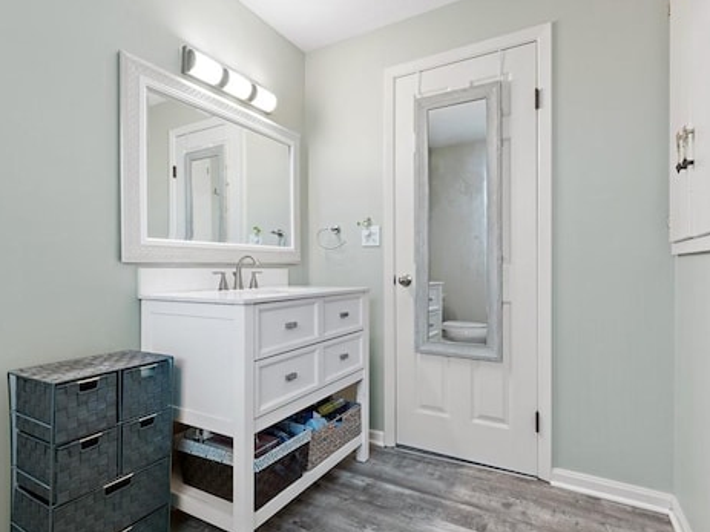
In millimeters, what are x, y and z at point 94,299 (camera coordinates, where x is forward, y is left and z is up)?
(1525, 972, -124)

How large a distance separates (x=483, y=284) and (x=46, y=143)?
1944mm

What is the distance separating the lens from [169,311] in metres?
1.61

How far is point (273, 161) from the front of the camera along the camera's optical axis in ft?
7.91

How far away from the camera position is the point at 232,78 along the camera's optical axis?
80.3 inches

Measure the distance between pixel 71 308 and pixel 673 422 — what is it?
241 centimetres

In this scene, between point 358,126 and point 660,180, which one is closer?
point 660,180

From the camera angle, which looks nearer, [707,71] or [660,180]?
[707,71]

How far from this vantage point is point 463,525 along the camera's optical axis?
167cm

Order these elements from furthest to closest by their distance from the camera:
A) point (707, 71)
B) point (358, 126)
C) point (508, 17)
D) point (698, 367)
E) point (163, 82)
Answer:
point (358, 126) → point (508, 17) → point (163, 82) → point (698, 367) → point (707, 71)

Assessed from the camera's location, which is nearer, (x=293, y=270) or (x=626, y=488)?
(x=626, y=488)

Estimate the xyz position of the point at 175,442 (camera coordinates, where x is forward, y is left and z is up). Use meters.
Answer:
(1.71, 0.74, -0.72)

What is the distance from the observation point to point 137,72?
1.64 meters

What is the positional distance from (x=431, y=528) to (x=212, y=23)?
2.48 metres

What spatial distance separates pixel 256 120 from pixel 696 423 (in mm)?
2318

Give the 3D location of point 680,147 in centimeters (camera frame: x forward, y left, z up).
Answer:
(151, -118, 43)

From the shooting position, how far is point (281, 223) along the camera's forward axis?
2467 millimetres

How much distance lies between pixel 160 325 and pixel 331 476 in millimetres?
1111

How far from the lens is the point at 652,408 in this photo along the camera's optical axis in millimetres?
1799

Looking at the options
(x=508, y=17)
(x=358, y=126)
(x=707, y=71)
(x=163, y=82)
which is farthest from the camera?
(x=358, y=126)

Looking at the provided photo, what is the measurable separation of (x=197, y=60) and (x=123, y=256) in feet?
3.11

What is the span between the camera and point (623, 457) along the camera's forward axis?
1852mm

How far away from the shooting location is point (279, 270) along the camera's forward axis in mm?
2443
